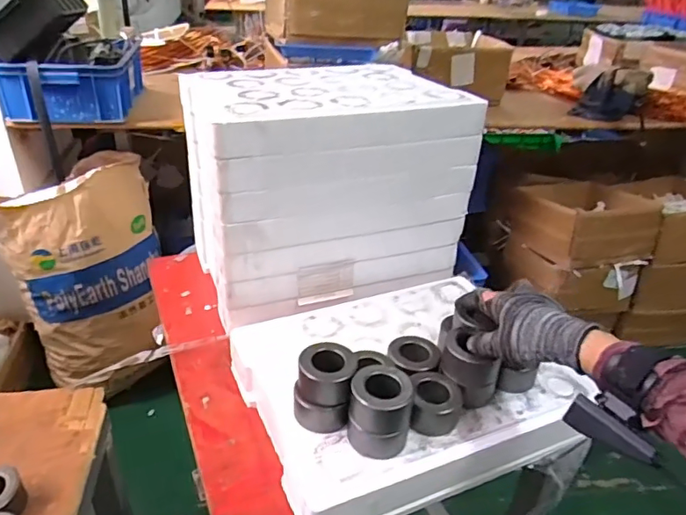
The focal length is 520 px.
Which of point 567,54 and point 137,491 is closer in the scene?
point 137,491

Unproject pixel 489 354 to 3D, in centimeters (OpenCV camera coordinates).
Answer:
(14.9, 9.9, 53.8)

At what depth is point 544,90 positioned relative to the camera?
1828 mm

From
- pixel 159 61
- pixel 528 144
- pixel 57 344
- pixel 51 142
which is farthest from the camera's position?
pixel 528 144

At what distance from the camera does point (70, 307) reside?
129.7 centimetres

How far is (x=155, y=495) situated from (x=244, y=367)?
1.01 m

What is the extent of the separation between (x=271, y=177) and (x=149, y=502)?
1.18 meters

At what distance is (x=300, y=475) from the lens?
1.649 feet

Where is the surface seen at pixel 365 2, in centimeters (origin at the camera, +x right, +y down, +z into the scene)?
(5.1, -59.4, 120.8)

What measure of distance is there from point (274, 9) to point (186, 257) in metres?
0.73

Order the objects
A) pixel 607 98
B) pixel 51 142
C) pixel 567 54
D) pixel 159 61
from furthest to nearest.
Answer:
1. pixel 567 54
2. pixel 159 61
3. pixel 607 98
4. pixel 51 142

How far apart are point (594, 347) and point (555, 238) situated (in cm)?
121.1

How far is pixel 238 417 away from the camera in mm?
634

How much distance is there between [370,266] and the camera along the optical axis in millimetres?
780

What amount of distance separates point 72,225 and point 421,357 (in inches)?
39.61

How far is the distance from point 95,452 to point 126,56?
103.6 cm

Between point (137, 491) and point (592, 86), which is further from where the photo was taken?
point (592, 86)

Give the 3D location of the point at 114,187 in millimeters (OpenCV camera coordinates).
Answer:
(-591, -180, 1297)

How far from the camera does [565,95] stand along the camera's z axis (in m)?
1.76

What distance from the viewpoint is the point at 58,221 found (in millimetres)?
1219

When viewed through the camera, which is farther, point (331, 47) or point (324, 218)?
point (331, 47)

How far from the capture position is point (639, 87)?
4.782 feet

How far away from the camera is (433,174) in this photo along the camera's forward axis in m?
0.75
